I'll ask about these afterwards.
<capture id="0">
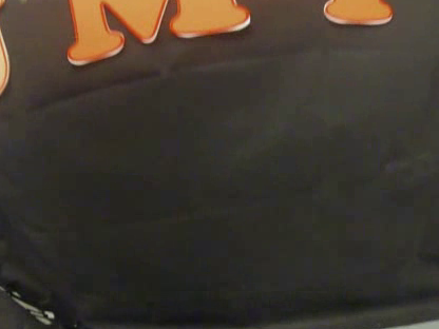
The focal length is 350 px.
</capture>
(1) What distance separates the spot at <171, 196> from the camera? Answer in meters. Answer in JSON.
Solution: {"value_m": 0.773}
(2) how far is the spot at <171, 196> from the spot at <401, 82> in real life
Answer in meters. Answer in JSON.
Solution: {"value_m": 0.582}
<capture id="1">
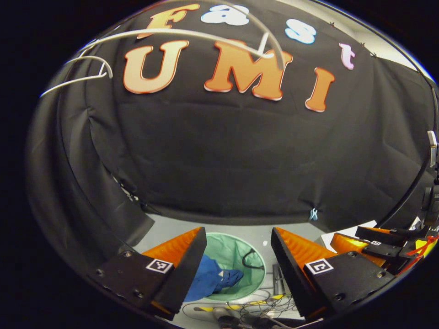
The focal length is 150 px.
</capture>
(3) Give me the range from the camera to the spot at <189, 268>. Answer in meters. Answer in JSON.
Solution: {"value_m": 0.094}
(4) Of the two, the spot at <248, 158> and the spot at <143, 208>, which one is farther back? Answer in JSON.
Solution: {"value": "spot at <143, 208>"}
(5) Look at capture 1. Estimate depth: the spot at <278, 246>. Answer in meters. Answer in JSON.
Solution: {"value_m": 0.122}
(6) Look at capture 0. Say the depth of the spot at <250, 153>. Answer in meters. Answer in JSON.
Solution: {"value_m": 0.718}
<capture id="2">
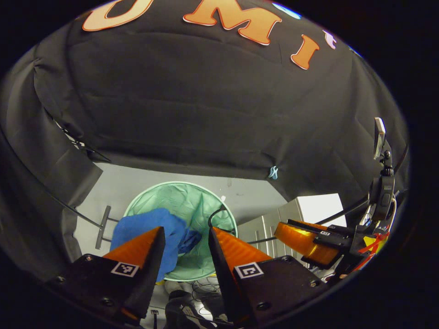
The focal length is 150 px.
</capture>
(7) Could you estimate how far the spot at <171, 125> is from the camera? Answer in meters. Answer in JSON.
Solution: {"value_m": 0.626}
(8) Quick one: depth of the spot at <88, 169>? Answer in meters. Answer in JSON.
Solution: {"value_m": 0.566}
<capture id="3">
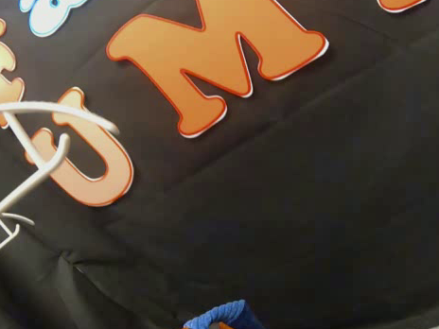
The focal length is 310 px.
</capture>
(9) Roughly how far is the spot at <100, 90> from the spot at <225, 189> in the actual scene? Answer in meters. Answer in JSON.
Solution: {"value_m": 0.387}
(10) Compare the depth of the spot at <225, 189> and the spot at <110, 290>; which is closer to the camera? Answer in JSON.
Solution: {"value": "spot at <225, 189>"}
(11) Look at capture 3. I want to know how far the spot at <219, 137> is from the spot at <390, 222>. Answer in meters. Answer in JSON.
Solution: {"value_m": 0.460}
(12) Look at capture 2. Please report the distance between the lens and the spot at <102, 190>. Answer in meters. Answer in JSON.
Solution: {"value_m": 0.620}
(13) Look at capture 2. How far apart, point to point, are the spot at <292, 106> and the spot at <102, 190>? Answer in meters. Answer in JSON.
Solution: {"value_m": 1.126}
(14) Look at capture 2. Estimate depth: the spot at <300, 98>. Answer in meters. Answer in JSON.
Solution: {"value_m": 0.543}
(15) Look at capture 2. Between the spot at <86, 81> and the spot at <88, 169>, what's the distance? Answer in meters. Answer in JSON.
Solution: {"value_m": 0.543}
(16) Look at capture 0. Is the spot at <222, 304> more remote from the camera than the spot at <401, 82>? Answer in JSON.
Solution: {"value": true}
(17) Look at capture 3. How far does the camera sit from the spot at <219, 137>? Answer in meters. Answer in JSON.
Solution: {"value_m": 0.634}
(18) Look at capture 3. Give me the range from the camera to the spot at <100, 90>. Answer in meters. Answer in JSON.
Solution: {"value_m": 0.643}
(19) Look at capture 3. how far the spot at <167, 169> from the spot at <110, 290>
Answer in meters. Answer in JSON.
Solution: {"value_m": 0.531}
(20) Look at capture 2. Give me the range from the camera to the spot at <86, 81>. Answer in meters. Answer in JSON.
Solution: {"value_m": 0.298}
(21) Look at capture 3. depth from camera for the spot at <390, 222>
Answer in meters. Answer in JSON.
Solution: {"value_m": 0.630}
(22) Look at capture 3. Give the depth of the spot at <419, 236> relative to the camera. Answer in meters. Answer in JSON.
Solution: {"value_m": 0.629}
